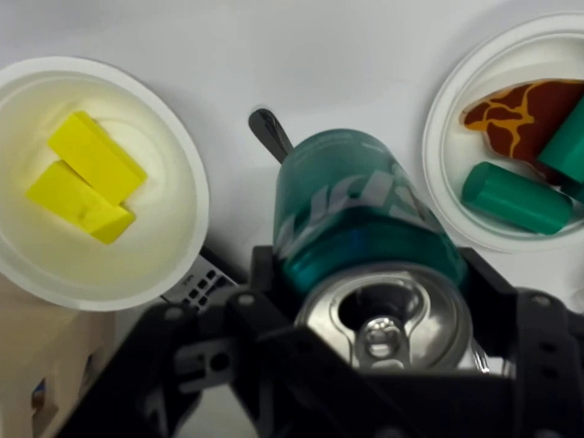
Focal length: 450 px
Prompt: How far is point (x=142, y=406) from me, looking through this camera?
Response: 8.3 cm.

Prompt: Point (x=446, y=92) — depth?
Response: 27.8 cm.

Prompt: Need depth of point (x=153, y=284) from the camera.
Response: 27.8 cm.

